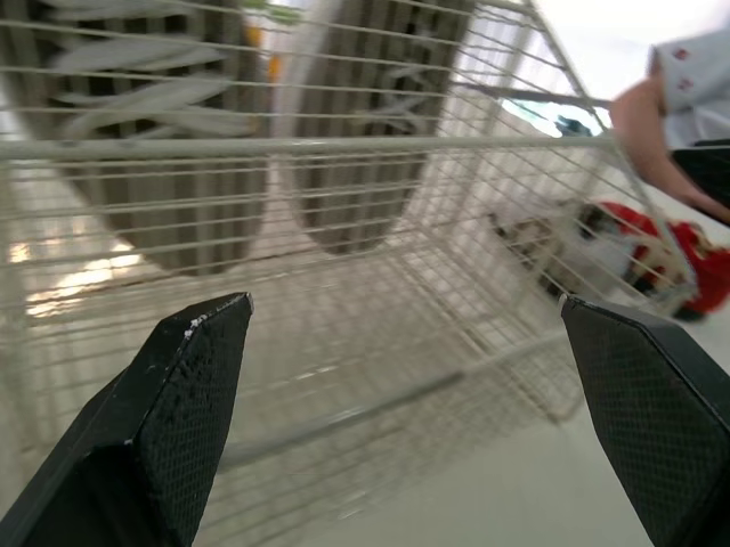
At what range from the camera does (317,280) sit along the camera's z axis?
1.019 ft

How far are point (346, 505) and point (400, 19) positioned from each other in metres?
0.220

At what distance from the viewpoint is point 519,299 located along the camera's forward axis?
0.347m

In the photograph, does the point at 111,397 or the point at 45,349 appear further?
the point at 45,349

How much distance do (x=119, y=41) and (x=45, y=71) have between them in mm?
25

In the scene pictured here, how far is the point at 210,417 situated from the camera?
0.077 m

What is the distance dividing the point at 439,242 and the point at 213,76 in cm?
24.9

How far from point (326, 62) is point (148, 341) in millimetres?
177

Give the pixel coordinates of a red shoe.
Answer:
[713, 276]

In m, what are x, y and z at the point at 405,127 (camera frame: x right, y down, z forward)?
(0.021, -0.079, 0.245)

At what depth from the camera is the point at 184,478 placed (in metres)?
0.066

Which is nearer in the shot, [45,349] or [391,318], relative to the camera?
[45,349]

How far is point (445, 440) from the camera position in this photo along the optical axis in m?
0.228

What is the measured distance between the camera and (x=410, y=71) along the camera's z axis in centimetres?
22.9

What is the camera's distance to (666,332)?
0.072m

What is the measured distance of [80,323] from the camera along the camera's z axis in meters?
0.232

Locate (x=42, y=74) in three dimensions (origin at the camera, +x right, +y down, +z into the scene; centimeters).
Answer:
(-10.7, -6.5, 14.7)

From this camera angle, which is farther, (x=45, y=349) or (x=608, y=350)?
(x=45, y=349)
